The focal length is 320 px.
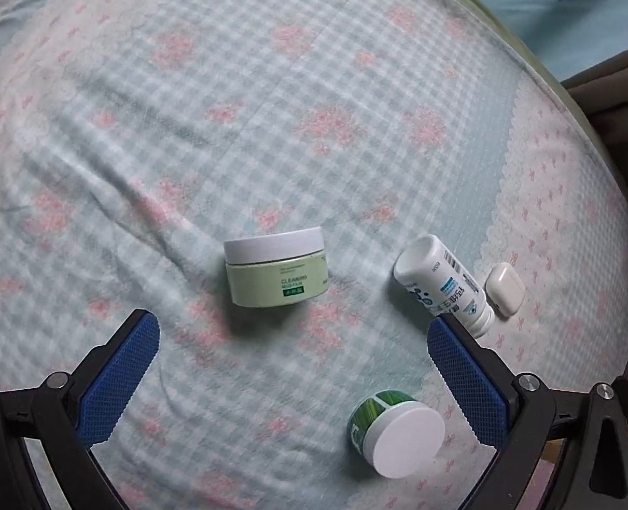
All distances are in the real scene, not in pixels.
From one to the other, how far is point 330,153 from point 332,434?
24.8 cm

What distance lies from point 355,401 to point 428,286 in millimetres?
119

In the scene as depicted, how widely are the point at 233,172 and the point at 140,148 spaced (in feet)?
0.273

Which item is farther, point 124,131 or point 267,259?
point 124,131

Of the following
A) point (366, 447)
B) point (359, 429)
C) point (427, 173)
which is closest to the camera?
point (366, 447)

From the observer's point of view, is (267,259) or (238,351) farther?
(238,351)

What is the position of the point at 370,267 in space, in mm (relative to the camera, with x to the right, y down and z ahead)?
(48, 11, 271)

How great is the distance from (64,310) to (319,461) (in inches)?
10.03

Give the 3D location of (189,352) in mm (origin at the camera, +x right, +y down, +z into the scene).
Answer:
(-95, 77, 226)

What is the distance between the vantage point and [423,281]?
242 millimetres

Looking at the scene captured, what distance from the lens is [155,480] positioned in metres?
0.203

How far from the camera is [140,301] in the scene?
0.220 meters

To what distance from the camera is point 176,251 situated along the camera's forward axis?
228 millimetres

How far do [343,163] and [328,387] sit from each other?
19.3 centimetres

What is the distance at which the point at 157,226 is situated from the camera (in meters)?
0.225

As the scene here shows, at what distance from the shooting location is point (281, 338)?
24.8 centimetres

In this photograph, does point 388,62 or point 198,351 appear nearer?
point 198,351

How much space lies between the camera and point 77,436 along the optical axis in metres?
0.047

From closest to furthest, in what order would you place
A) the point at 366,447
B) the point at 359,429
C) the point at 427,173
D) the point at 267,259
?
the point at 267,259, the point at 366,447, the point at 359,429, the point at 427,173

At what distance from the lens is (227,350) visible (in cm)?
23.4

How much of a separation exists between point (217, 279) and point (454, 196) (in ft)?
0.783

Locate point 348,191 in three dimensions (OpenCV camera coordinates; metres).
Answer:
(0.030, -0.054, 0.269)

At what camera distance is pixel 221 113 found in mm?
243
